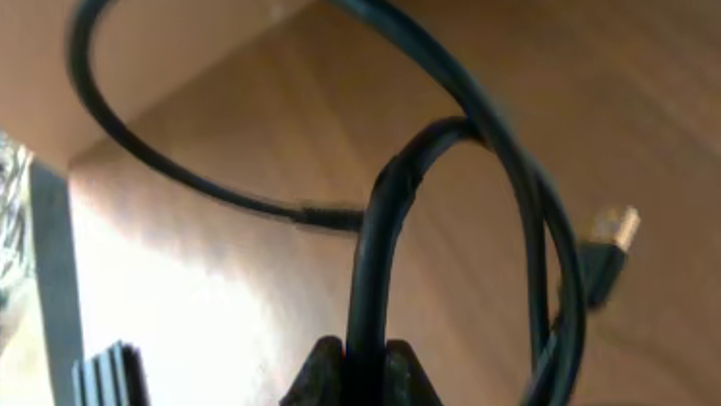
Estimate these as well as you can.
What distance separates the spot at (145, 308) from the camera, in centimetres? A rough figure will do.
72 centimetres

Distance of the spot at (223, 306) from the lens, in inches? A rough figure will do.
27 inches

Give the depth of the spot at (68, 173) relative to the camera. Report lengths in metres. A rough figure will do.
0.91 metres

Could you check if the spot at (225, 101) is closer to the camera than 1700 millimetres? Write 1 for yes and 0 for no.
1

